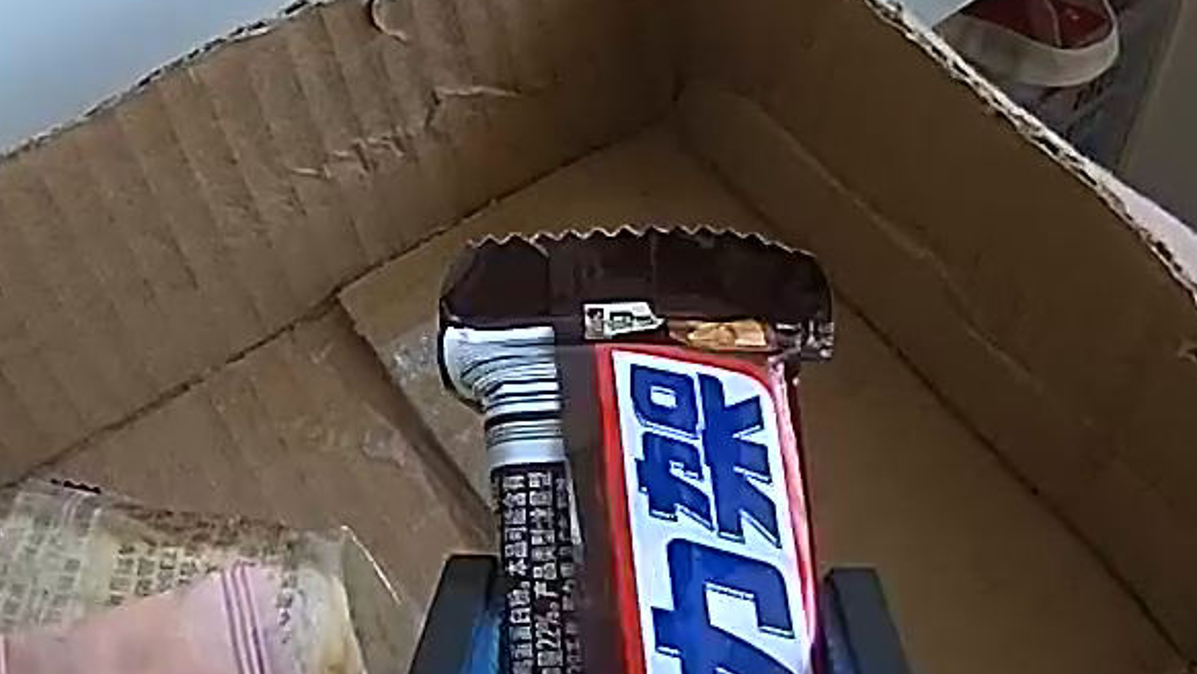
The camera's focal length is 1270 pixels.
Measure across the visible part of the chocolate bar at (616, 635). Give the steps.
True size ≈ 2.7 cm
Opposite edges: (506, 637), (816, 633)
Apparent size = √((816 − 506)² + (637 − 633)²) = 310 px
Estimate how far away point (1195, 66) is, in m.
0.719
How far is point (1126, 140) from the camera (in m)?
0.797
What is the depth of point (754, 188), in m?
0.251
